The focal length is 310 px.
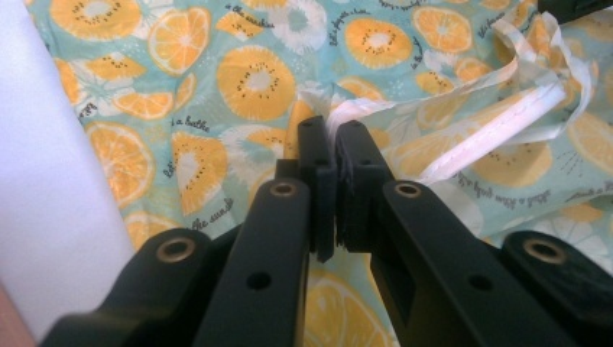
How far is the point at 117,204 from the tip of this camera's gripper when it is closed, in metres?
0.124

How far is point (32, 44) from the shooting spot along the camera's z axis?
203mm

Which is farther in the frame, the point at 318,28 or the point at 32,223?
the point at 318,28

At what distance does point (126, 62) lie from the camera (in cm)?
20.7

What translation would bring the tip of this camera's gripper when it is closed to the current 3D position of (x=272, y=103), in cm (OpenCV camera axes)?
(-2.5, -3.8, 8.3)

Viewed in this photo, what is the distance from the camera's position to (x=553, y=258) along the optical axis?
2.36 inches

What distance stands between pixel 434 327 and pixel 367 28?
215 mm

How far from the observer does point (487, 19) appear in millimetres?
241

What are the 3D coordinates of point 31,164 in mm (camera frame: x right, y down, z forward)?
(-152, -5, 172)

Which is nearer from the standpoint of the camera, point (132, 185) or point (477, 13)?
point (132, 185)

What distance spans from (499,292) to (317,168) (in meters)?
0.052

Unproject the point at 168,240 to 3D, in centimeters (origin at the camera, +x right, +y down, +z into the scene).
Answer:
(-2.9, 1.4, 6.6)

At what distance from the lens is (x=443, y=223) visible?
0.067 metres

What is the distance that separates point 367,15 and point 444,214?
201 mm

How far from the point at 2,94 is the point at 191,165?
0.414 ft

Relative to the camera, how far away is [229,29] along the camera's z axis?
209 millimetres

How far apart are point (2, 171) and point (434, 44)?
0.281 meters

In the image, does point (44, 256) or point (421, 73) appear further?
point (421, 73)

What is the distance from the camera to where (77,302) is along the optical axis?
148 mm

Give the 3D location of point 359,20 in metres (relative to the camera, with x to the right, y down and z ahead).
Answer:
(0.038, -0.110, 0.225)

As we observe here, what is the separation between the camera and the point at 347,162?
92 millimetres

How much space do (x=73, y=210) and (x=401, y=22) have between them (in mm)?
243

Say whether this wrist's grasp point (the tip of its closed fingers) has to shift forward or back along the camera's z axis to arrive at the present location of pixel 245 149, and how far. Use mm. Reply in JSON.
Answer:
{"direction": "forward", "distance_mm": 69}

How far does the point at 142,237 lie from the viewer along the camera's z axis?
16.2 cm

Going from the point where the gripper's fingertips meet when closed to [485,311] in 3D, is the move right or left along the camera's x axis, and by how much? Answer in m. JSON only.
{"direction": "right", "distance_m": 0.022}
